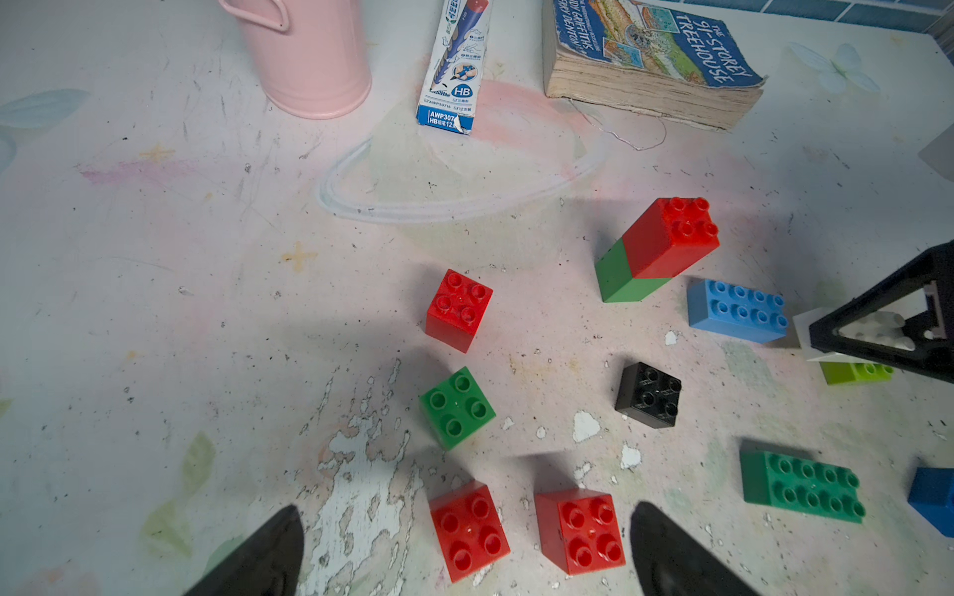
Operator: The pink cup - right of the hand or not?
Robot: no
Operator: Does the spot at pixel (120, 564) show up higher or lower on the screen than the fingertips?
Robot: lower
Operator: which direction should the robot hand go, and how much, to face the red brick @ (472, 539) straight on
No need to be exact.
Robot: 0 in to the right, then 3 in down
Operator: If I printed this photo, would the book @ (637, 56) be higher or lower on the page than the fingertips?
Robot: higher
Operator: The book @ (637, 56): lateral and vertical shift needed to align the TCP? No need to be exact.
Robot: 6 in to the right, then 6 in up
